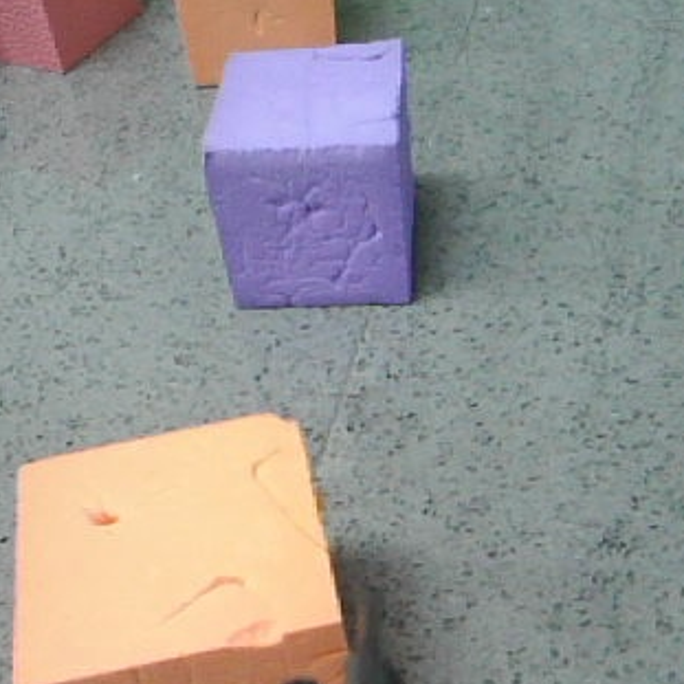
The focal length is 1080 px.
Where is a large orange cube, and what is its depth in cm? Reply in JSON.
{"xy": [177, 581], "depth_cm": 21.5}
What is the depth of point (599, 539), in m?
0.283
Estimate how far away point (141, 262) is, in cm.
38.5
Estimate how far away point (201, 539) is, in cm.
22.1
